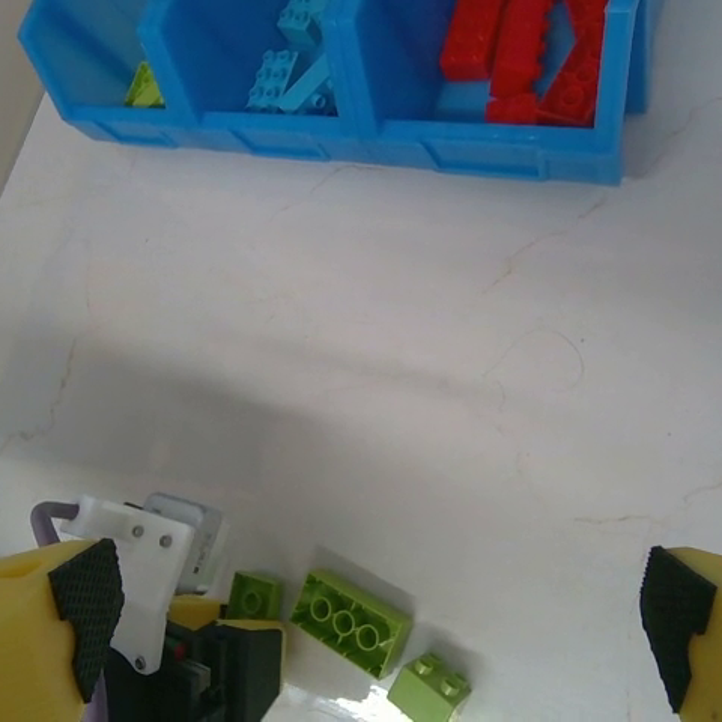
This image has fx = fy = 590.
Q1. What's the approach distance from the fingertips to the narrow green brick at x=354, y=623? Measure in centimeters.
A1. 15.5 centimeters in the pointing direction.

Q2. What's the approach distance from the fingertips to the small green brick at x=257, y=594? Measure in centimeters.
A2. 18.5 centimeters in the pointing direction.

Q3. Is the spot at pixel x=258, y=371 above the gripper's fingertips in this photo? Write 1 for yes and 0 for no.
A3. 1.

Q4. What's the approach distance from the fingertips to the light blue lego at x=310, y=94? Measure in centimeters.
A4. 39.0 centimeters in the pointing direction.

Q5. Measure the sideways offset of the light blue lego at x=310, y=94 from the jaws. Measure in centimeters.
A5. 5.0 centimeters to the left, roughly.

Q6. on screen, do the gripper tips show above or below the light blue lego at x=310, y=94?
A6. The gripper tips appear below the light blue lego at x=310, y=94 in the image.

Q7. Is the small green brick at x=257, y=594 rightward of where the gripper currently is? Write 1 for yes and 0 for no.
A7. 0

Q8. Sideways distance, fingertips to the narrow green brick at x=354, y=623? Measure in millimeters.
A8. 13 millimeters to the left, approximately.

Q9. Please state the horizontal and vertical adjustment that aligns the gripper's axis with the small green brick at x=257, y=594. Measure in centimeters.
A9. Shift 7.3 centimeters to the left and 21.5 centimeters down.

